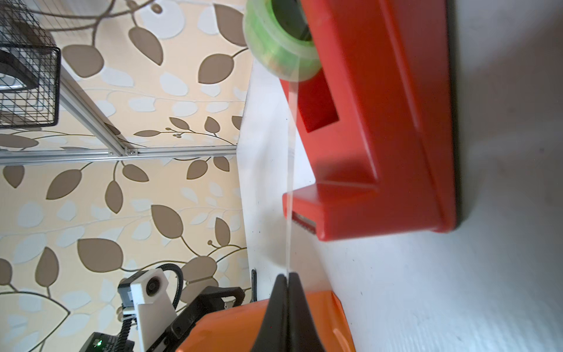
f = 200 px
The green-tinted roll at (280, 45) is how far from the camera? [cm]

8 centimetres.

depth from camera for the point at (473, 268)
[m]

0.08 metres.

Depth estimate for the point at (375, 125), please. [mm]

74 millimetres.

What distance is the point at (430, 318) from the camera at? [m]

0.10 metres.

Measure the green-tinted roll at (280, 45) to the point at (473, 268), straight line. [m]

0.12 metres.

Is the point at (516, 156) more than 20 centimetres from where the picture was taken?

No.

